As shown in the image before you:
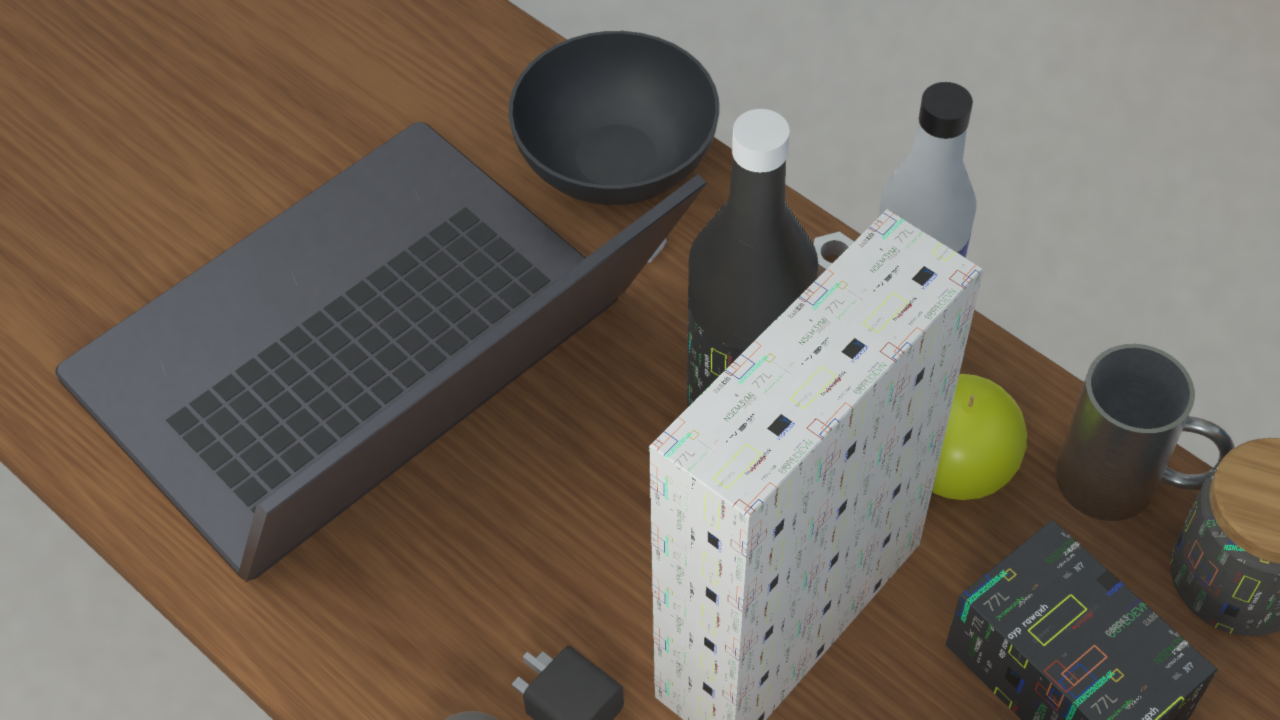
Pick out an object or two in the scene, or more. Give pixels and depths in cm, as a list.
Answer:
- box (804,474): 87.3 cm

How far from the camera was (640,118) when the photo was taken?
1.364 metres

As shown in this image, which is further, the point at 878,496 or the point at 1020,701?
the point at 1020,701

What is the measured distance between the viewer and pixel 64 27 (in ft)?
4.710

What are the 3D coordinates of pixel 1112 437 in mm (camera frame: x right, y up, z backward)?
(286, -47, -1096)

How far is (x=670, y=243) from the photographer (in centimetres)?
130.4

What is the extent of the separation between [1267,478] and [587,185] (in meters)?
0.490

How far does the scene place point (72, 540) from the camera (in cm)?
208.2

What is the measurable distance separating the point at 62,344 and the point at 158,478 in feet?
0.479

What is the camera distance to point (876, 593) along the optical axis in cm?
114.2

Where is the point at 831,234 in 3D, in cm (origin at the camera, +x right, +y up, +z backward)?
(13.6, 8.9, -128.4)

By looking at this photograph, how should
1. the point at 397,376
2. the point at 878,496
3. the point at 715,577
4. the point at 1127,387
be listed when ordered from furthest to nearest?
the point at 397,376, the point at 1127,387, the point at 878,496, the point at 715,577

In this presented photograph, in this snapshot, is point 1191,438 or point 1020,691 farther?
point 1191,438

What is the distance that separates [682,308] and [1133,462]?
332mm

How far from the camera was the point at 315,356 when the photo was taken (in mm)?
1237

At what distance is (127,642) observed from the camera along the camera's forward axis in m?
2.008

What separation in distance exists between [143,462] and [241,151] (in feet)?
0.922

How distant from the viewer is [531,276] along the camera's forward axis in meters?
1.273
